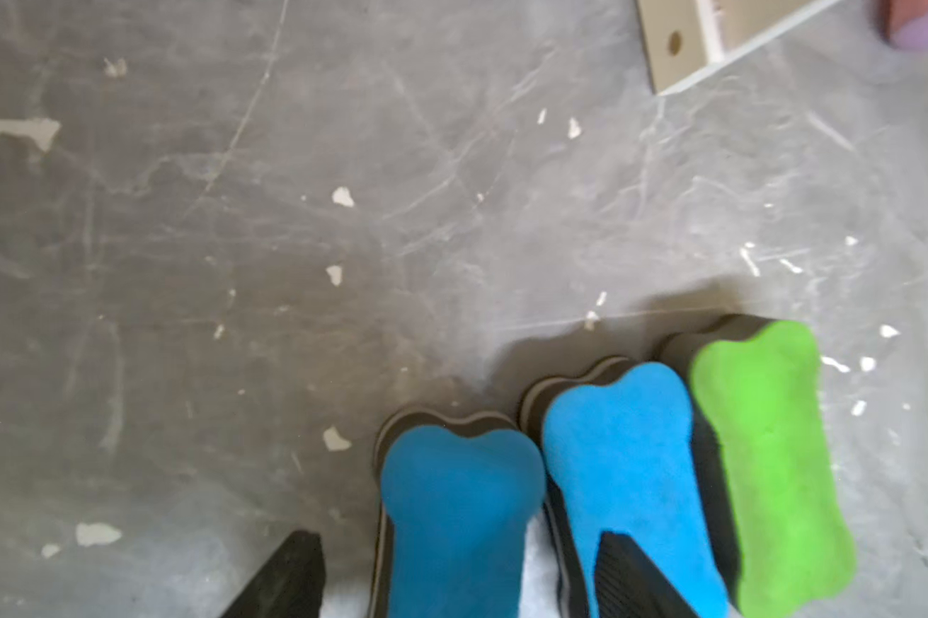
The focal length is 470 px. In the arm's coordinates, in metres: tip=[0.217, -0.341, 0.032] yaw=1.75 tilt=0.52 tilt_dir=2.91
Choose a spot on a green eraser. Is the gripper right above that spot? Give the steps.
Green eraser: at (769, 461)
Going straight down, the gripper lands at: (443, 539)
Gap right in the picture ≈ 0.083 m
Gap up in the picture ≈ 0.010 m
Picture right, in the arm's axes = (cos(yaw), sin(yaw)) = (cos(1.75), sin(1.75)) = (-0.178, 0.984)
Picture up, in the arm's axes = (-sin(yaw), cos(yaw)) = (-0.984, -0.178)
Move = gap right · picture right + gap up · picture up = 0.083 · (-0.178, 0.984) + 0.010 · (-0.984, -0.178) = (-0.025, 0.080) m
Goal = tip + move = (0.217, -0.341) + (-0.025, 0.080) = (0.192, -0.261) m
Length of the move = √((-0.025)² + 0.080²) = 0.084 m
Lined up (within 0.02 m)? 0.084 ≥ 0.02, so no
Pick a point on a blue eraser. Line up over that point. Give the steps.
Blue eraser: at (459, 468)
Going straight down, the gripper lands at: (443, 539)
Gap right in the picture ≈ 0.003 m
Gap up in the picture ≈ 0.014 m
Picture right, in the arm's axes = (cos(yaw), sin(yaw)) = (cos(1.75), sin(1.75)) = (-0.178, 0.984)
Picture up, in the arm's axes = (-sin(yaw), cos(yaw)) = (-0.984, -0.178)
Move = gap right · picture right + gap up · picture up = 0.003 · (-0.178, 0.984) + 0.014 · (-0.984, -0.178) = (-0.014, 0.000) m
Goal = tip + move = (0.217, -0.341) + (-0.014, 0.000) = (0.203, -0.341) m
Length of the move = √((-0.014)² + 0.000²) = 0.014 m
Lined up before the move (within 0.02 m)? 0.014 < 0.02, so yes
